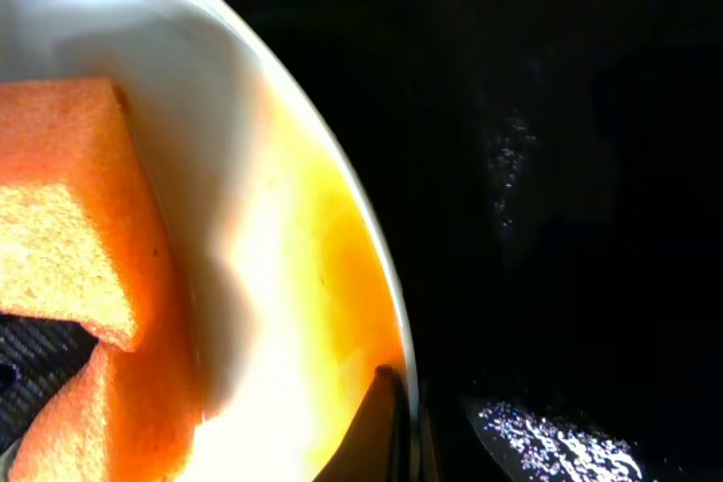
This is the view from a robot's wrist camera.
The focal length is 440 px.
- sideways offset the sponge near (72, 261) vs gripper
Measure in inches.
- 2.2 in left.
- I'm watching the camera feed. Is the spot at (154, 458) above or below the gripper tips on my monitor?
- Below.
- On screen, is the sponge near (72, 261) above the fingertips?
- Yes.
